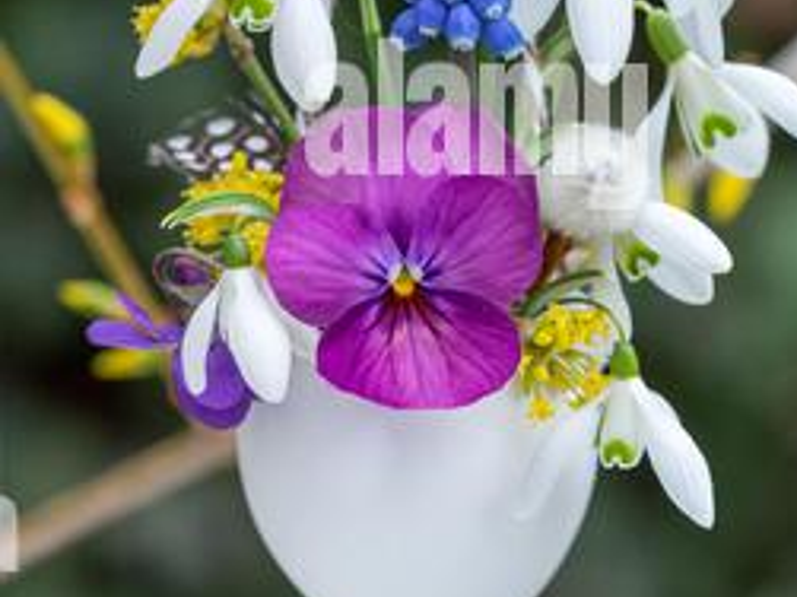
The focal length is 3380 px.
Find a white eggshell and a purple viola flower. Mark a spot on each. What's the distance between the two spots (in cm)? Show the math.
White eggshell: pixel (414, 509), depth ≈ 43.8 cm
Purple viola flower: pixel (408, 252), depth ≈ 42.1 cm
Offset in the image plane ≈ 3.4 cm
Depth offset = 43.8 − 42.1 = 1.7 cm
Straight-line distance = √(offset in the image plane² + depth offset²) = √(3.4² + 1.7²) = 3.8 cm
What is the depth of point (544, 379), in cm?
43.2
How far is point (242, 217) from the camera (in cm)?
42.8
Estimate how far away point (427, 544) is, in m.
0.441
